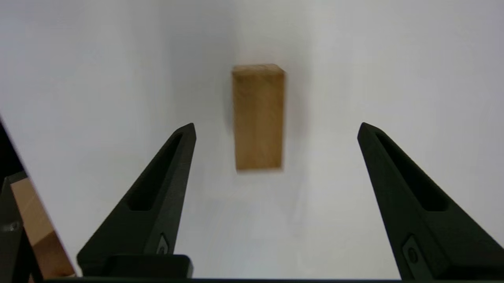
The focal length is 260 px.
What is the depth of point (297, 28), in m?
0.177
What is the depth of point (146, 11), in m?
0.164
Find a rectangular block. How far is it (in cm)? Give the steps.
Pixel: (258, 79)
Edge pixels: (234, 117), (283, 116)
Apparent span = sqrt((283 - 234)^2 + (117 - 116)^2) = 49 px
Actual span ≈ 3.0 cm
Distance from the camera = focal length * actual span / apparent span = 260 * 3.0 / 49 = 15.9 cm
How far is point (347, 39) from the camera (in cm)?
18.2
